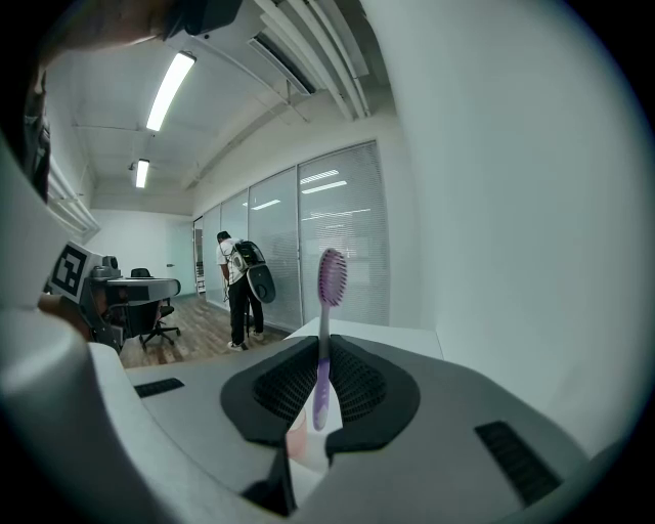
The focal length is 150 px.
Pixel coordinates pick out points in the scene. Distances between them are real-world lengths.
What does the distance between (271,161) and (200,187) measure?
3264 mm

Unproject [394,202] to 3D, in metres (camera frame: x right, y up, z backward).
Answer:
(0.681, 0.556, -1.387)

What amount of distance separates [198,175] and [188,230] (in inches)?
67.56

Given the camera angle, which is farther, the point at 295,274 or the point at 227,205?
the point at 227,205

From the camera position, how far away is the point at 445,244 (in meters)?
0.51

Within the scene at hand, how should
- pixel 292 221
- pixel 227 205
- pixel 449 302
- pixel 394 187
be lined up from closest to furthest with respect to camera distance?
1. pixel 449 302
2. pixel 394 187
3. pixel 292 221
4. pixel 227 205

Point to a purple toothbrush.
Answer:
(325, 339)

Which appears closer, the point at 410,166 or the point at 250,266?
the point at 410,166

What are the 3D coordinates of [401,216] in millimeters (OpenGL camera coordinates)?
(736, 408, -1364)

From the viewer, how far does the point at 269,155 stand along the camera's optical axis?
2.18 metres

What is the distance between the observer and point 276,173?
211.1cm

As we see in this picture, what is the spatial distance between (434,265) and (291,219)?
1758mm

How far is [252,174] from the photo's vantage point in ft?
7.84

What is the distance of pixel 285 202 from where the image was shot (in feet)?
6.76

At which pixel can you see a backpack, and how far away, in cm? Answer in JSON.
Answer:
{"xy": [248, 257], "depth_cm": 164.7}

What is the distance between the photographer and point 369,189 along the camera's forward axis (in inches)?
59.85

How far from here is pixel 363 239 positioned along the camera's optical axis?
5.213 feet

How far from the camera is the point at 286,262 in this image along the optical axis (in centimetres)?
209.9

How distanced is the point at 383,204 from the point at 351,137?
0.93 meters
